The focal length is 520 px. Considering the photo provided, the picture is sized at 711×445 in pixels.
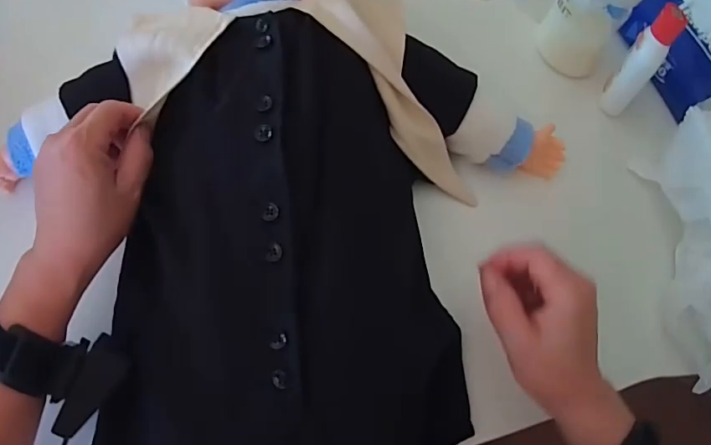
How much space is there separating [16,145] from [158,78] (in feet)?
0.43

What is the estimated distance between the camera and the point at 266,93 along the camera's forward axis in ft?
0.94

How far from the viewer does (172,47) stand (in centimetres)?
30.4

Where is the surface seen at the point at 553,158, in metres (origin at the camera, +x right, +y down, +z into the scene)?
(0.163, -0.052, 0.396)

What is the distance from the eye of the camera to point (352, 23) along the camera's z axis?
0.32 metres

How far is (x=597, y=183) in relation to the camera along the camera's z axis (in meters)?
0.41

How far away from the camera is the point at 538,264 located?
289mm

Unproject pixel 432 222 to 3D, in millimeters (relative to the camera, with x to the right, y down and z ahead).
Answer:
(57, -1, 381)

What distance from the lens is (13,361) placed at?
223 mm

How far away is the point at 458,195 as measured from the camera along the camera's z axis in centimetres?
39.0

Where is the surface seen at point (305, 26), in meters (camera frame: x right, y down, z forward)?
(-0.028, -0.126, 0.315)

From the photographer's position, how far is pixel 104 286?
33.1cm

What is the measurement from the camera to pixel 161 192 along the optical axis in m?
0.30
